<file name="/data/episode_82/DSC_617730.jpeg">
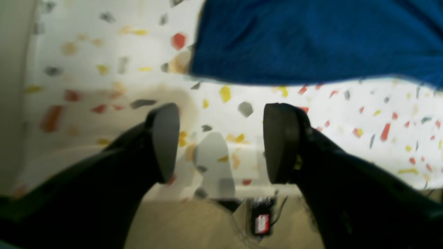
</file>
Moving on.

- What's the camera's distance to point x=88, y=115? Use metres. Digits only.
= 0.149
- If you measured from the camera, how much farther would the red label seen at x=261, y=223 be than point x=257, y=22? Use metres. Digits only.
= 0.808
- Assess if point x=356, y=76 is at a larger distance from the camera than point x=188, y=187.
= Yes.
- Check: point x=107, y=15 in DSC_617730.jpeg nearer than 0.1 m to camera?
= No.
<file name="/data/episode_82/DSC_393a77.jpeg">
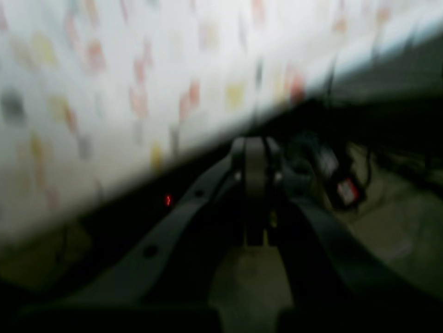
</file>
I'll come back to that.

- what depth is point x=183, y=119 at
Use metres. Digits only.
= 0.158
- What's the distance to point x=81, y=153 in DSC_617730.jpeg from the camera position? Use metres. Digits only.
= 0.144
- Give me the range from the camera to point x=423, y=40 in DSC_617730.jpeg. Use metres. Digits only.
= 0.206
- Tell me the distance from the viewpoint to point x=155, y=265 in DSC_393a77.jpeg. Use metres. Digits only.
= 0.063
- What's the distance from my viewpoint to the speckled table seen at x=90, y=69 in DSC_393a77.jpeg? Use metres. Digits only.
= 0.160
